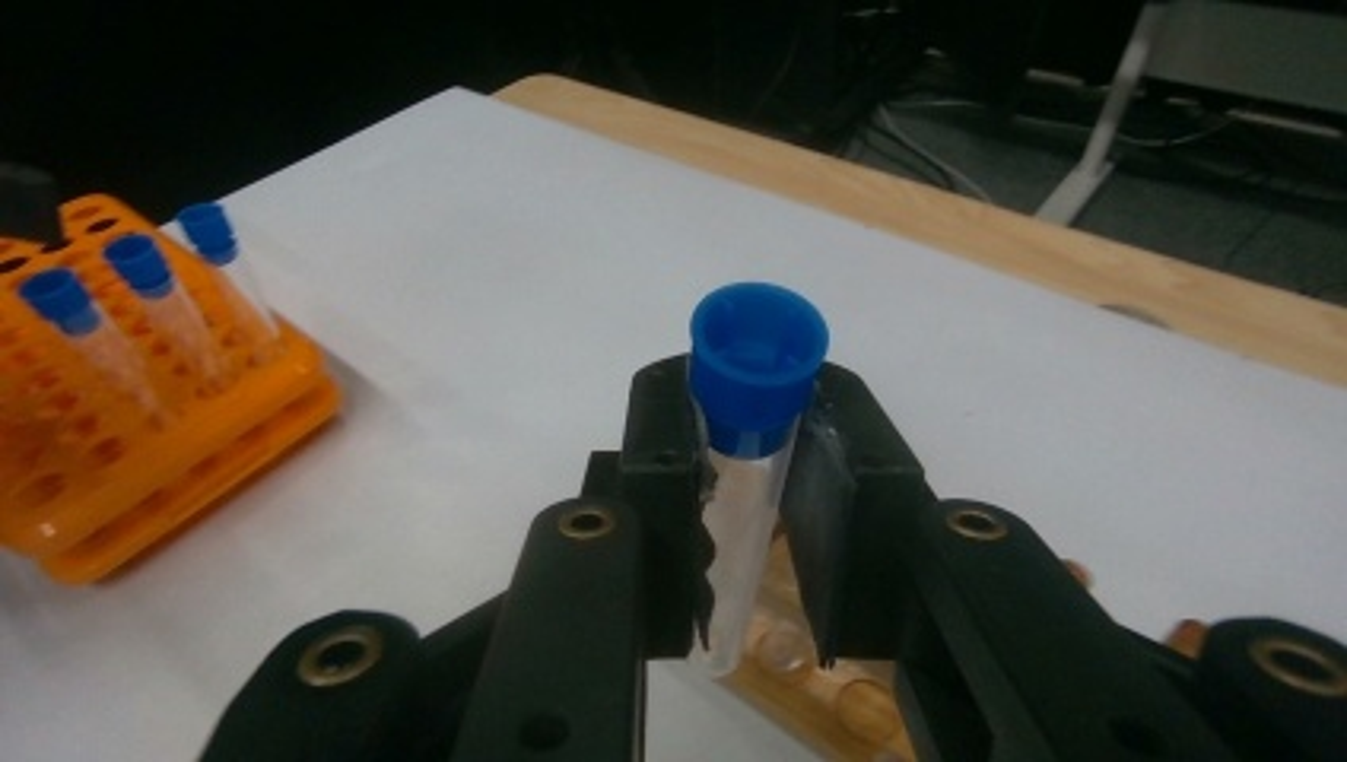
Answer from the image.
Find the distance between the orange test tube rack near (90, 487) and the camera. 25.4 cm
